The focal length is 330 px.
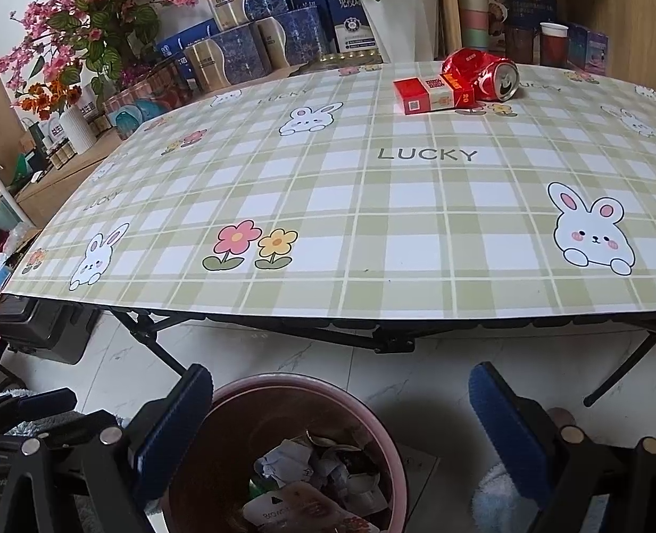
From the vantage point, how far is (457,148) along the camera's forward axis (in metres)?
0.281

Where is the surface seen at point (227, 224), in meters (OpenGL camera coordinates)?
(-0.087, 0.037, -0.274)

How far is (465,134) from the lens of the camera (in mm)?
296

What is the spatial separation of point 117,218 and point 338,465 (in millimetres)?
419

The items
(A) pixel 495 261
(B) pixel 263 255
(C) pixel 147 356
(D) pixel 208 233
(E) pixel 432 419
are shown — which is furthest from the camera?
(C) pixel 147 356

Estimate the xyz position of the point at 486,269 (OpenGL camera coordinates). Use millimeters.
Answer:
(97, -2, -184)

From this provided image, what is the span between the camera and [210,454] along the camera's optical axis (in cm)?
34.0

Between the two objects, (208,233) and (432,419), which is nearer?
(208,233)

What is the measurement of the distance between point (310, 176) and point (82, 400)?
1.029 meters

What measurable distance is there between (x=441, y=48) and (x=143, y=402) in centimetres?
113.3

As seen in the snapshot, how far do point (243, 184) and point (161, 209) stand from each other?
0.105m

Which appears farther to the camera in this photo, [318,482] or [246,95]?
[246,95]

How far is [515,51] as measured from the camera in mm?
516

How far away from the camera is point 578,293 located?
155 millimetres

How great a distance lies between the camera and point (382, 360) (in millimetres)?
677

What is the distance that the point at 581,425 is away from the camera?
0.450 m

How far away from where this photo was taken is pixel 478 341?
0.650 meters

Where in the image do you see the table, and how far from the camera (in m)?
(395, 213), 0.235 m
